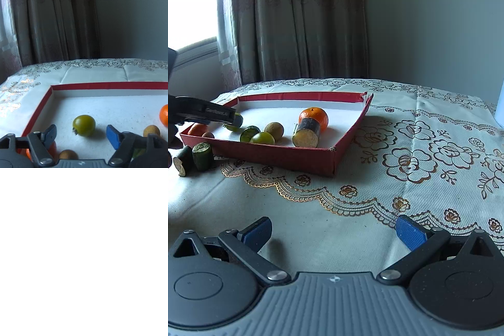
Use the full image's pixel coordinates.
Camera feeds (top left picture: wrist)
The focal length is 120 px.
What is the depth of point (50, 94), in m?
0.269
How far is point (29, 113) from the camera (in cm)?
25.7
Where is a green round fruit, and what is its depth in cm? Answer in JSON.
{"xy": [84, 125], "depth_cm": 17.5}
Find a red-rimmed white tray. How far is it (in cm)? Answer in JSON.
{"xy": [110, 86], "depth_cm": 26.1}
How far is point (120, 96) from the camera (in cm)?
26.2
